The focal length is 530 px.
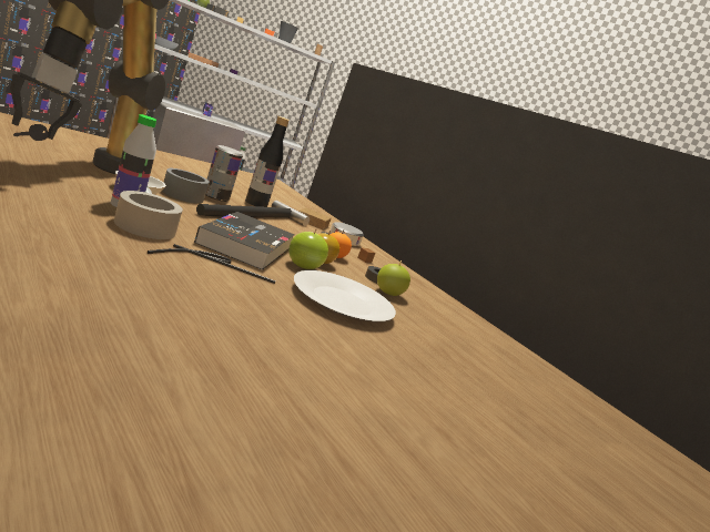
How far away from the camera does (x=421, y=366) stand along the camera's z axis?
2.615 ft

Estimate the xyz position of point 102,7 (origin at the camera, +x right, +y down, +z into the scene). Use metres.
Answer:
(-0.424, -0.435, 0.892)

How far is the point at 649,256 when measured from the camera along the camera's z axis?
1045 millimetres

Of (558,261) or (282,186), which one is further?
(282,186)

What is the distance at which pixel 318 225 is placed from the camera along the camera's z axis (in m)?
1.385

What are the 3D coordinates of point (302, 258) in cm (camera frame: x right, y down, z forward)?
(-9.9, -1.4, 99.8)

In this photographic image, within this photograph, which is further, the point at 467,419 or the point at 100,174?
the point at 100,174

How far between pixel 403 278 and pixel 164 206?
464 millimetres

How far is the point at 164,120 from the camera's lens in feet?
7.226

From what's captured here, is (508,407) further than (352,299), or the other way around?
(352,299)

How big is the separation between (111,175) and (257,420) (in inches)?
32.95

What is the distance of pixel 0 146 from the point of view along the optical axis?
3.487 feet

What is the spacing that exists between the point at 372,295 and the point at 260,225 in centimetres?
28.2

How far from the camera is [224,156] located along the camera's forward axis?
1.248m

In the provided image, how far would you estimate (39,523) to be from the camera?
0.345 metres

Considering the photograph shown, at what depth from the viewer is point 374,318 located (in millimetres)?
873

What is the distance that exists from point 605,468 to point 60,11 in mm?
1085
